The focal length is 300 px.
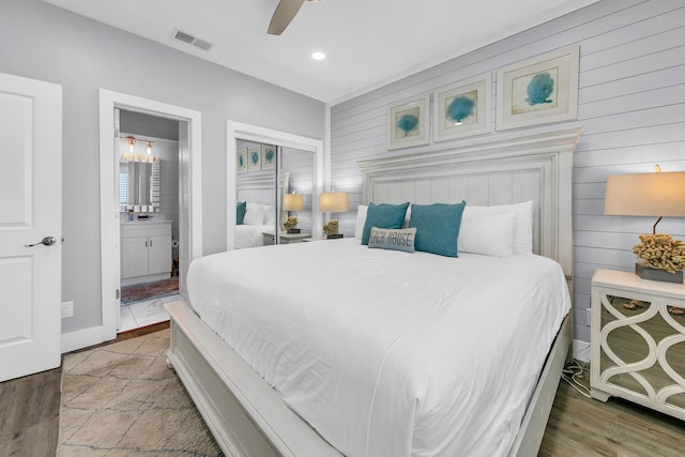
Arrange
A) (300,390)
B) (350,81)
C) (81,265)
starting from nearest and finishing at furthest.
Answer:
1. (300,390)
2. (81,265)
3. (350,81)

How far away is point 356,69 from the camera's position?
340 centimetres

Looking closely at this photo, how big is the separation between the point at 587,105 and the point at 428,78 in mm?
1488

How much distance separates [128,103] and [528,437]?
3.52 m

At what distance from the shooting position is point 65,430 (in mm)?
1573

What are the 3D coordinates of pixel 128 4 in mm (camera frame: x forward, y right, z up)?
(2350, -1654, 1733)

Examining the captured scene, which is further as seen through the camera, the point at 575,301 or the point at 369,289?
the point at 575,301

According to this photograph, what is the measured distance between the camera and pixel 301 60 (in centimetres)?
321

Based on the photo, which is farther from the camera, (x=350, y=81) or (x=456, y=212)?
(x=350, y=81)

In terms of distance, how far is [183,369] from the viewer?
1.86 meters

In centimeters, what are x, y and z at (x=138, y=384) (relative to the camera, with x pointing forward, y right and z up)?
(198, -133, -102)

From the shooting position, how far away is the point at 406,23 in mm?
2568

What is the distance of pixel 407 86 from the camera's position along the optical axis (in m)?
3.44

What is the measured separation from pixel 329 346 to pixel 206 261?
133 centimetres

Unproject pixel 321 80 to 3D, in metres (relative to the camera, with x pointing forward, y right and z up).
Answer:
(3.70, -0.25, 1.80)

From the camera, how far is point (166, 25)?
2605mm

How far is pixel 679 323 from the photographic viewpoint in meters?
1.59

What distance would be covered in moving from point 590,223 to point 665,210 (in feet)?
1.94

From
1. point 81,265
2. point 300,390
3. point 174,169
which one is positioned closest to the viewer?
point 300,390

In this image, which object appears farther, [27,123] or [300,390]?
[27,123]

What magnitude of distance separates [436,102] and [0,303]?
3889mm

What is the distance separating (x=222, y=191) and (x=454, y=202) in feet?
8.05

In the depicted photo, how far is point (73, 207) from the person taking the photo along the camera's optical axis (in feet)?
8.00
